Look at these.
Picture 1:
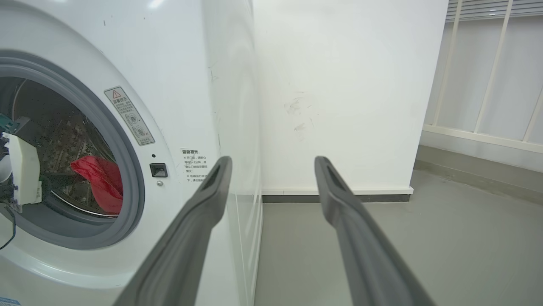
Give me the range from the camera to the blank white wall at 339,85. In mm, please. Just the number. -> 826
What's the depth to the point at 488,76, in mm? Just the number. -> 1088
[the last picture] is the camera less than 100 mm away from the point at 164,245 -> yes
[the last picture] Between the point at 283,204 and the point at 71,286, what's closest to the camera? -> point at 71,286
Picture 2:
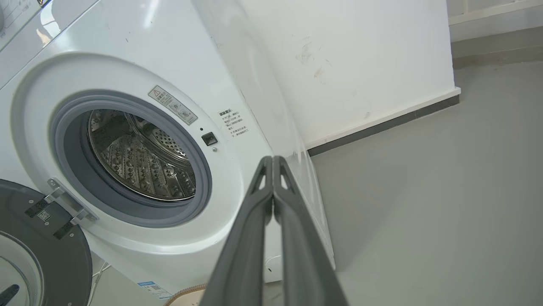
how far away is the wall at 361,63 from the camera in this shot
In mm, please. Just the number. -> 856
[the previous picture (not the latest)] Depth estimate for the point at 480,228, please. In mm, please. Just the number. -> 813
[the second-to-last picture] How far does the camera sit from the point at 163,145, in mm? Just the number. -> 289
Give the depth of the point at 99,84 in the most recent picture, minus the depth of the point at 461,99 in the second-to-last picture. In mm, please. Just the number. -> -850
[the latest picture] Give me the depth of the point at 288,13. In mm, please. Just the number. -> 789
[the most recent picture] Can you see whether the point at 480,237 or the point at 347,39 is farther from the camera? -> point at 347,39
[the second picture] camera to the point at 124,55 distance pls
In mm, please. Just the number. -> 298
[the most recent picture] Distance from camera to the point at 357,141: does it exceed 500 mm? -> yes
